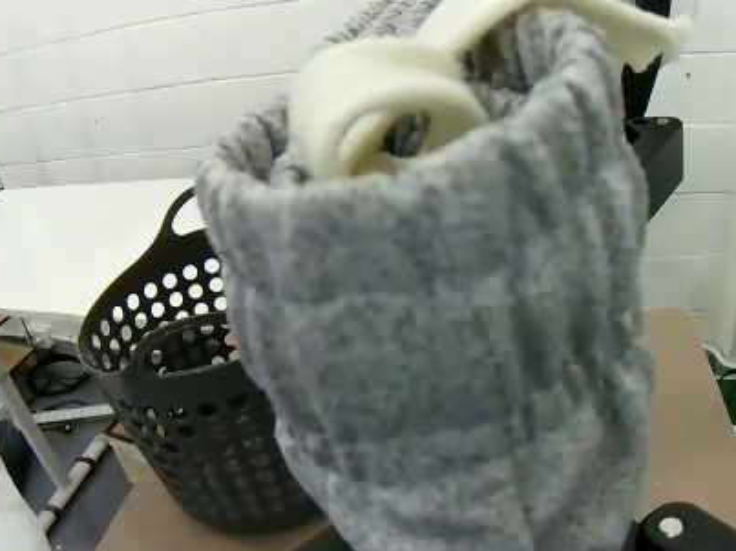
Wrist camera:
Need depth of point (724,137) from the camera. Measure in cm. 143.4 centimetres
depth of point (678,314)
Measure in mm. 742 millimetres
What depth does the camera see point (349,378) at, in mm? 64 millimetres
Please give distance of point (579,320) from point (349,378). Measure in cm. 2.5 centimetres
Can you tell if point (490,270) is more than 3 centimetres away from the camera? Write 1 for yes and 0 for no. 1
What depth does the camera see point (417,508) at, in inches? 2.8 inches
